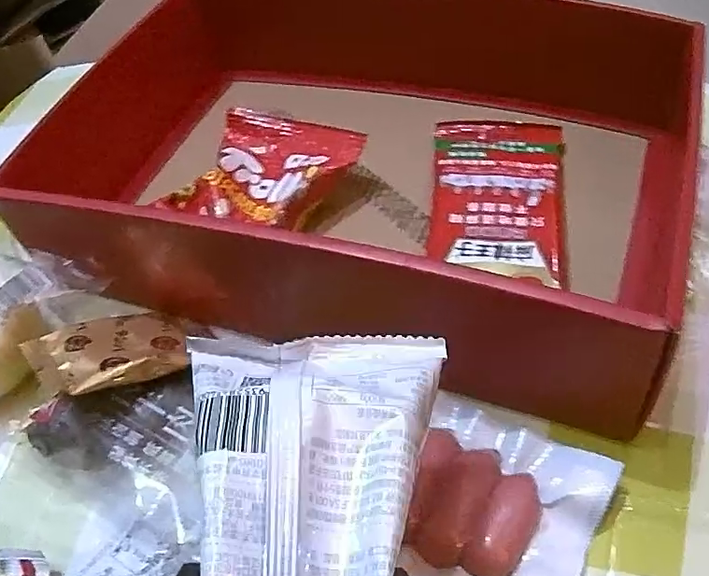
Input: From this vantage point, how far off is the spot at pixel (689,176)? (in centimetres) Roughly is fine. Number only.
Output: 22
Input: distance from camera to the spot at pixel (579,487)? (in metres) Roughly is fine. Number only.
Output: 0.22
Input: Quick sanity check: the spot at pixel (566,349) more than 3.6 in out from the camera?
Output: yes
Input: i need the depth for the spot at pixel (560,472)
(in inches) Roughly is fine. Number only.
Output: 9
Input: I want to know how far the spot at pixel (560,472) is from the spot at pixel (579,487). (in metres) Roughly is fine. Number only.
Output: 0.01
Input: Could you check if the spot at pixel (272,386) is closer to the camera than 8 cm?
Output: no
